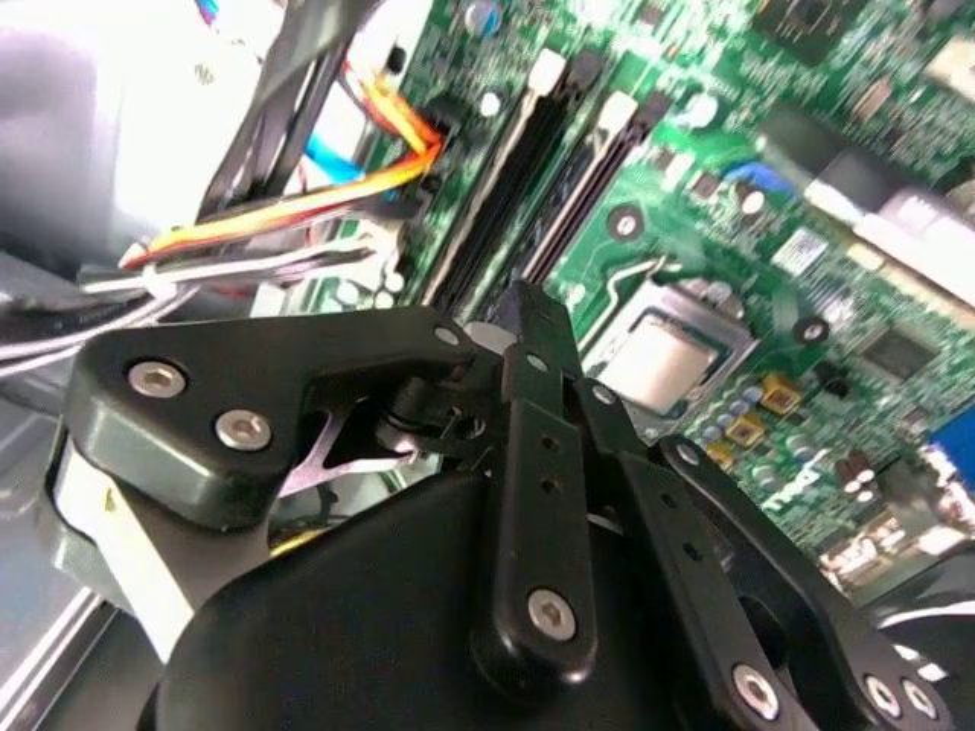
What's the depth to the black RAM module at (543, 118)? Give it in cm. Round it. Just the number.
17

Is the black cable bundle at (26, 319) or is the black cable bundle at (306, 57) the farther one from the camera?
black cable bundle at (26, 319)

